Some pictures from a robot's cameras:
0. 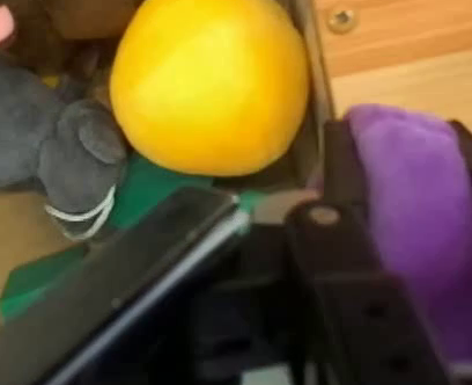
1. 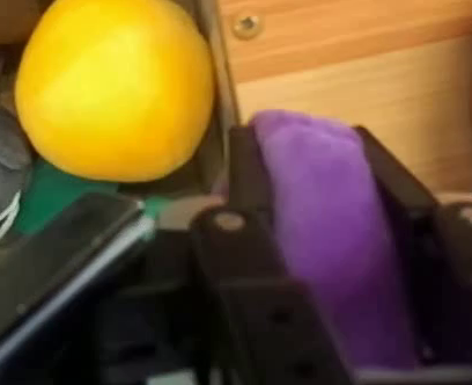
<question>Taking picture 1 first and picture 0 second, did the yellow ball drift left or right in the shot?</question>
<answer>right</answer>
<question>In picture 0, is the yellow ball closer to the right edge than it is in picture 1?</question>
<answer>yes</answer>
